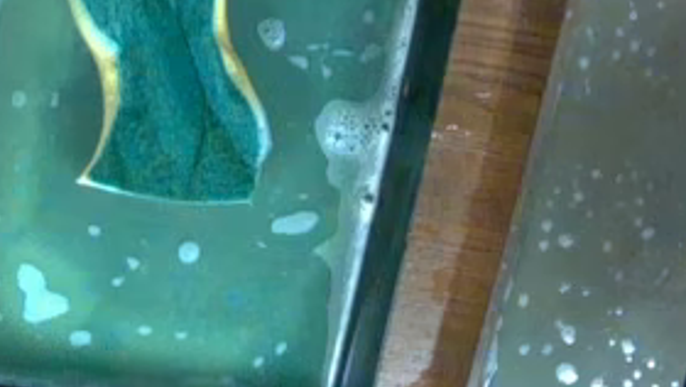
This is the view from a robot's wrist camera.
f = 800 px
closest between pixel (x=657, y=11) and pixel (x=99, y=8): pixel (x=99, y=8)
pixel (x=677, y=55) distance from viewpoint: 37 centimeters
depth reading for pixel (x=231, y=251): 34 centimeters
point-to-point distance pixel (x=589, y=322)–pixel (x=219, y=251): 18 centimeters
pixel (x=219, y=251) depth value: 34 centimeters
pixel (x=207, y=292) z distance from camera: 34 centimeters
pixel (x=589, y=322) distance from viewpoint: 39 centimeters
